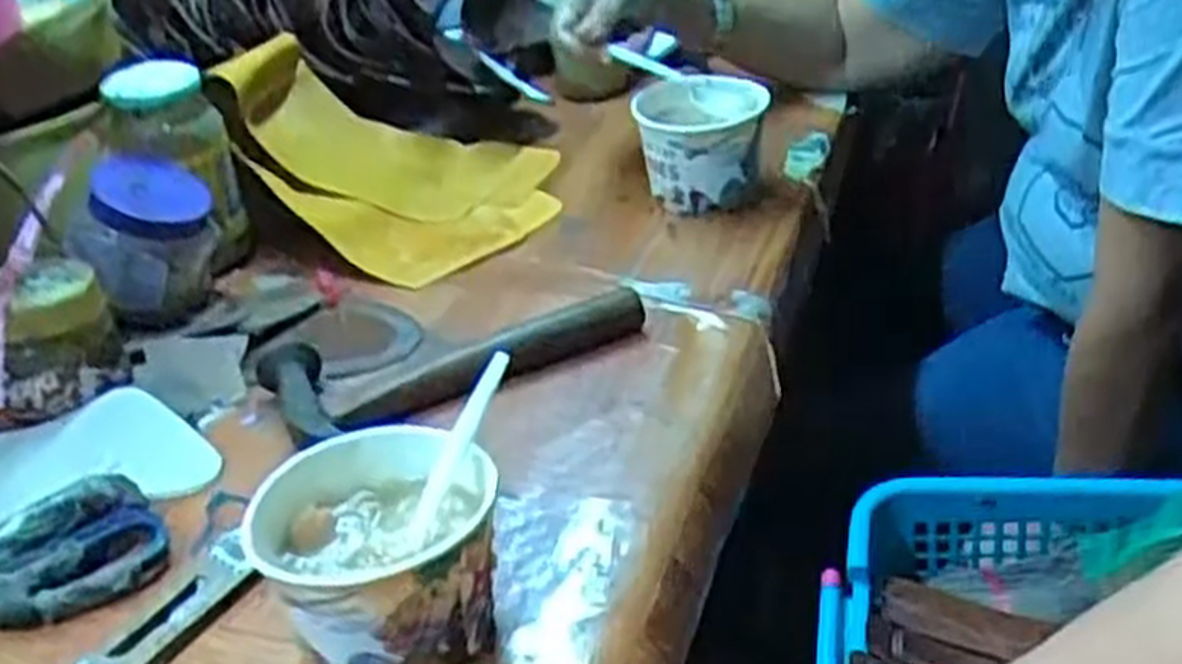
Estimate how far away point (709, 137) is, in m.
0.802
